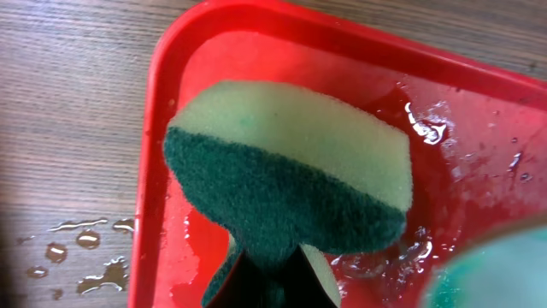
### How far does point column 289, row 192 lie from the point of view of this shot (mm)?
75 mm

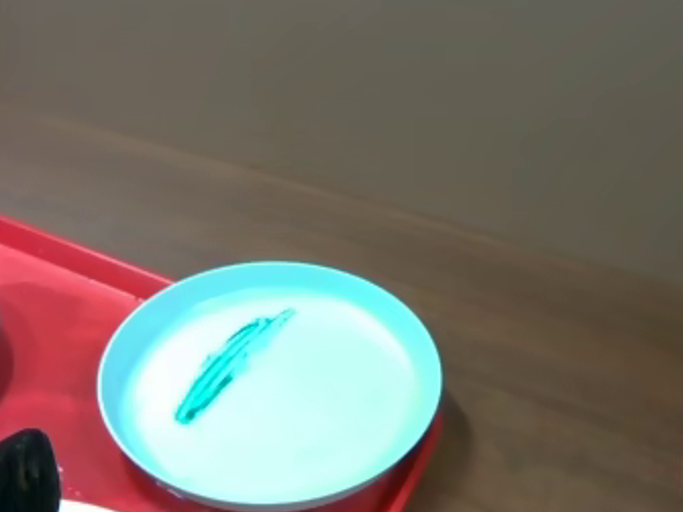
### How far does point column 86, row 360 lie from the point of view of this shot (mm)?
397 mm

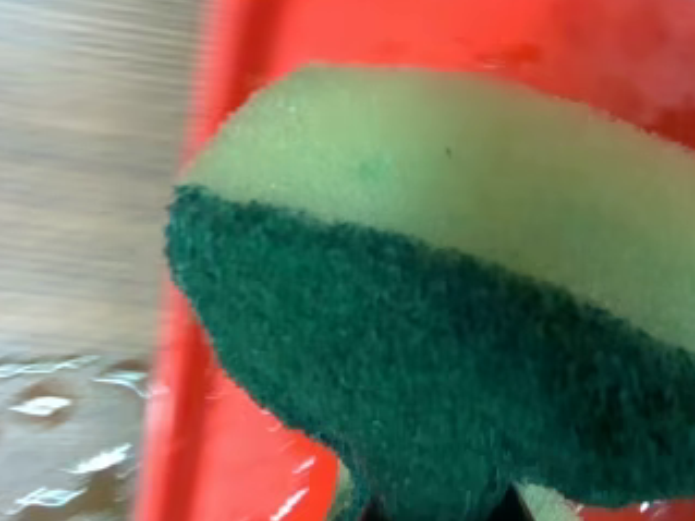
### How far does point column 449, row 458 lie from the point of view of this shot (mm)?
75 mm

